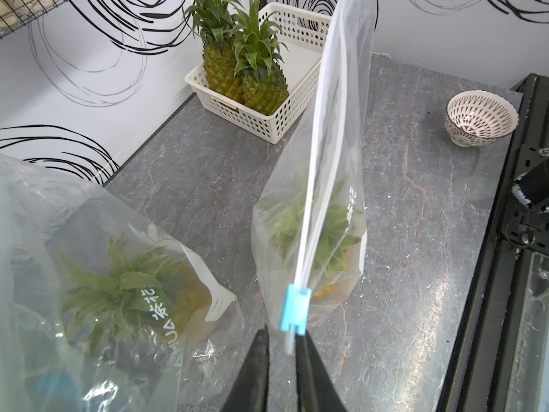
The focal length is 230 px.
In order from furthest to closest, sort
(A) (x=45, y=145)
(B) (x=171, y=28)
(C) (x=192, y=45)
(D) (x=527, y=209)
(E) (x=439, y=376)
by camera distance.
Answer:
(C) (x=192, y=45) > (B) (x=171, y=28) > (A) (x=45, y=145) > (D) (x=527, y=209) > (E) (x=439, y=376)

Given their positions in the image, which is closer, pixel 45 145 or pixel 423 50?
pixel 45 145

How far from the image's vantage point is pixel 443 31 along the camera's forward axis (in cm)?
53.8

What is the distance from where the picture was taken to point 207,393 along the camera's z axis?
0.331 m

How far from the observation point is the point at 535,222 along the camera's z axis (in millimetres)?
357

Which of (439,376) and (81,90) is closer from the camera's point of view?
(439,376)

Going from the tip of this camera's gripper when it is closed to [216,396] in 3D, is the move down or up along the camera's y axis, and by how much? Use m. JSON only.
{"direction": "down", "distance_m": 0.202}

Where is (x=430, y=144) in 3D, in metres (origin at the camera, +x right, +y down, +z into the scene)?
(0.320, -0.117, 0.463)

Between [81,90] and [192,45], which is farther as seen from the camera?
[192,45]

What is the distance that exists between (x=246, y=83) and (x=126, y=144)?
0.346 meters

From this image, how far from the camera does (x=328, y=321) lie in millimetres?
349

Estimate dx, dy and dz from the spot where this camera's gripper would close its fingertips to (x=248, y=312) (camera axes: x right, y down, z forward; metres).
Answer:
(-0.045, 0.109, 0.276)

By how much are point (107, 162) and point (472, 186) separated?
77.4 cm

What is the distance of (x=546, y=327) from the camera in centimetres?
30.4

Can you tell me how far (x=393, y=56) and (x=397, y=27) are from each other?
0.229ft

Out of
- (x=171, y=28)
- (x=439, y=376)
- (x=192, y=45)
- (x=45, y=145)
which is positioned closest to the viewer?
(x=439, y=376)

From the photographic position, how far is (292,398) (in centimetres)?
31.4

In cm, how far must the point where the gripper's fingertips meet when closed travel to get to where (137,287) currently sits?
17.2

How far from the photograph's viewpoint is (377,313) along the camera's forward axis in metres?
0.345

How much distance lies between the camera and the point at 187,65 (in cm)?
62.4

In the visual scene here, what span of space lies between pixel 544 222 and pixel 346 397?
40.3 cm

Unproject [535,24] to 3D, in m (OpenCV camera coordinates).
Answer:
(0.524, -0.342, 0.450)

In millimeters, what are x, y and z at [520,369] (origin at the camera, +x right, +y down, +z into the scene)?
(324, 201, 290)

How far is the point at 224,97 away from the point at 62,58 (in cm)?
28.2

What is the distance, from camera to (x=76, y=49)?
43.4cm

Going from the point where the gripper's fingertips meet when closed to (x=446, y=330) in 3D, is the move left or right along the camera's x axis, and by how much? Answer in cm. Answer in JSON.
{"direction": "right", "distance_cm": 24.5}

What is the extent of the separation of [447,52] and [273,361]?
0.751 meters
